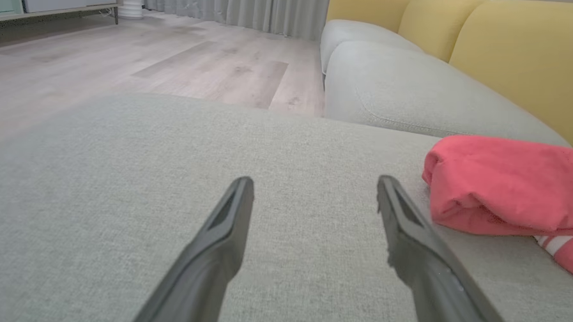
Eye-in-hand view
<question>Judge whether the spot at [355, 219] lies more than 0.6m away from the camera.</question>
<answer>No</answer>
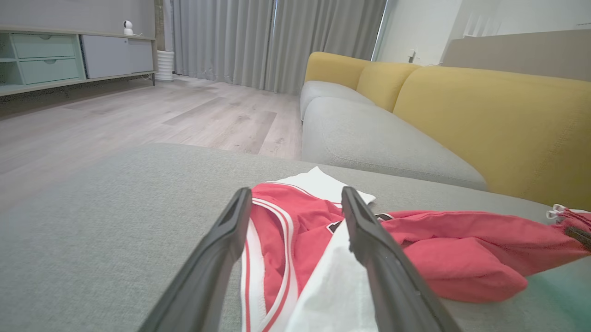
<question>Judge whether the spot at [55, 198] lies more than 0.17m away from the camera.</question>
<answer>Yes</answer>
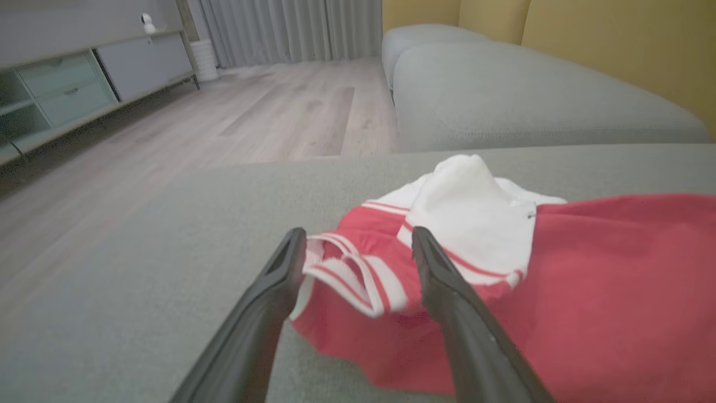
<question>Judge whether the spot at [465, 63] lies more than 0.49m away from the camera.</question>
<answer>Yes</answer>
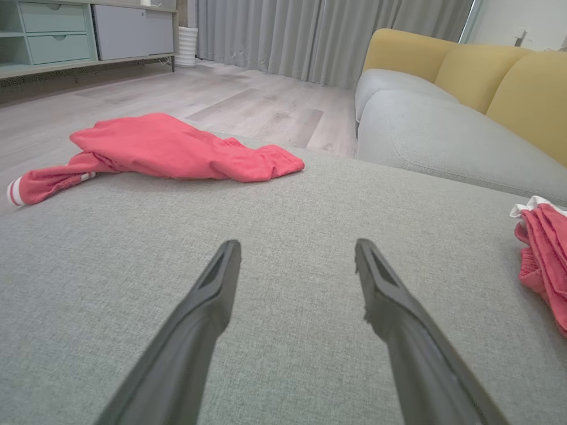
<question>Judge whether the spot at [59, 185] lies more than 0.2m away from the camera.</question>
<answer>Yes</answer>
